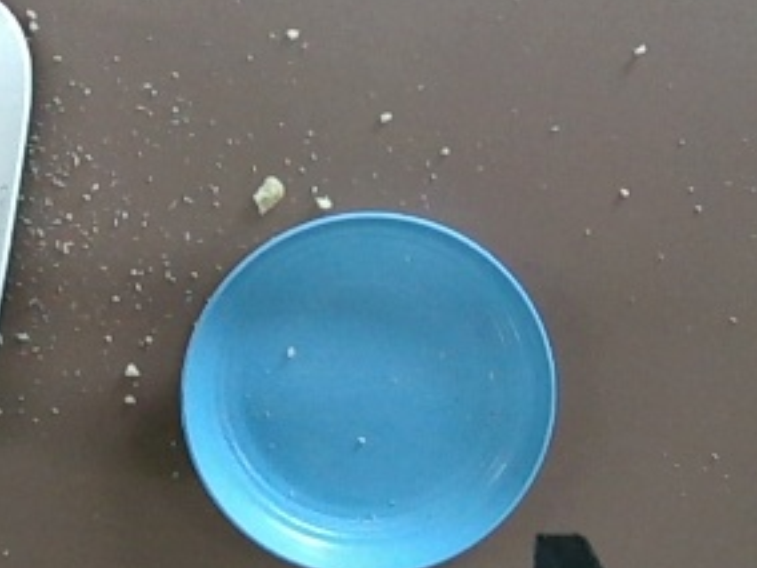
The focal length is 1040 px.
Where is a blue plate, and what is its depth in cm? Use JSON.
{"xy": [369, 380], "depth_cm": 56.0}
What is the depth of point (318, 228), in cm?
53.3
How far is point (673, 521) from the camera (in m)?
0.578
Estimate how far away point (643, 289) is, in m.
0.566
